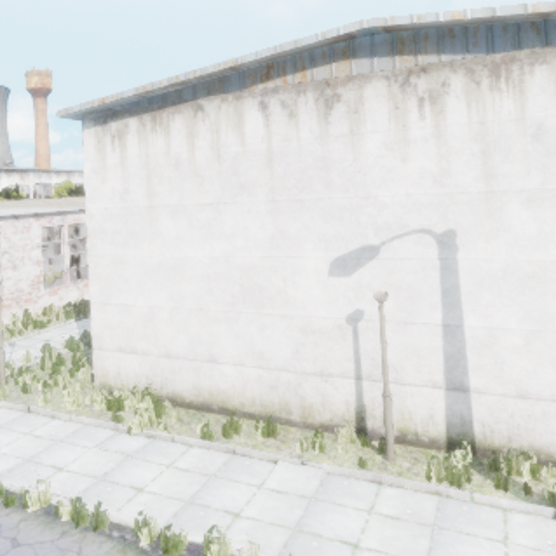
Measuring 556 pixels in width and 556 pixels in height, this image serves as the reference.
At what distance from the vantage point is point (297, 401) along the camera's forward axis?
551 inches

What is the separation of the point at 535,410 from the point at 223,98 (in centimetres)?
922

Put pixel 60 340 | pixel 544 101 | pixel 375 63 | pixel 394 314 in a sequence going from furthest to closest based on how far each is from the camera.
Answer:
1. pixel 60 340
2. pixel 394 314
3. pixel 375 63
4. pixel 544 101

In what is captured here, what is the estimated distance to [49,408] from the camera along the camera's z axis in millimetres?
15040

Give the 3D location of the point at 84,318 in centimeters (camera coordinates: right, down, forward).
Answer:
(-906, 183, 2560)

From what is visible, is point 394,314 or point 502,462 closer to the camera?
point 502,462

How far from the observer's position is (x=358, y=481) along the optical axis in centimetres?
1174

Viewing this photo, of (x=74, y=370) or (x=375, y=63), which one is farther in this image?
(x=74, y=370)

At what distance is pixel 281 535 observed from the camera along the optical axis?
9987 millimetres

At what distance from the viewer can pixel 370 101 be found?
12.2 meters

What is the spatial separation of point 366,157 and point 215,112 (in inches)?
153

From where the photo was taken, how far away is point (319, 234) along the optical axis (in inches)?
516

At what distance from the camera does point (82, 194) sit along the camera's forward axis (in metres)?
53.0

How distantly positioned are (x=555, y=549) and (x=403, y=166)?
6.84 metres

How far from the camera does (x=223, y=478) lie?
461 inches

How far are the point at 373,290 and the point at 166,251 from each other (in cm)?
531

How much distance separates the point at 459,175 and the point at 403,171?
107 cm

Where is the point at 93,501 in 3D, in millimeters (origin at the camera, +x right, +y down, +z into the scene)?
(-3479, 4043, 10768)

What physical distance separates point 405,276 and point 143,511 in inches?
272

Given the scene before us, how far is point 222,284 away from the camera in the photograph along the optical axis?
14.2 metres

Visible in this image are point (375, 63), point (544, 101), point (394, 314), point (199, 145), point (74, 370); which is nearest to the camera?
point (544, 101)

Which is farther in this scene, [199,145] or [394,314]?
[199,145]

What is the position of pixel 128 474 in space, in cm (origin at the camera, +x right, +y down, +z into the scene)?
(-308, 387, 1173)
